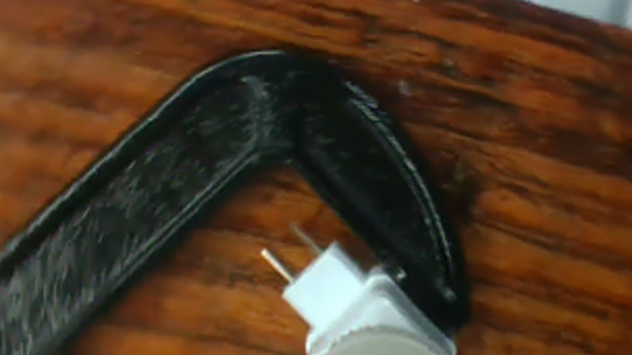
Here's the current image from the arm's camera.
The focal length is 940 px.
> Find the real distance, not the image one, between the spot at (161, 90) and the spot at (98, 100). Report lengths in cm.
~2.4 cm
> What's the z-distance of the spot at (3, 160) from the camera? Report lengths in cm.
That's 37.4 cm.
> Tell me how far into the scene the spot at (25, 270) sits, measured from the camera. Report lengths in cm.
That's 36.7 cm.
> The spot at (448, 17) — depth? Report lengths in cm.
Its depth is about 35.4 cm.
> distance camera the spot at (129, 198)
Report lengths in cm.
It's about 36.0 cm away.
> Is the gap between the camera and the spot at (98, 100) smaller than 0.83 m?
Yes
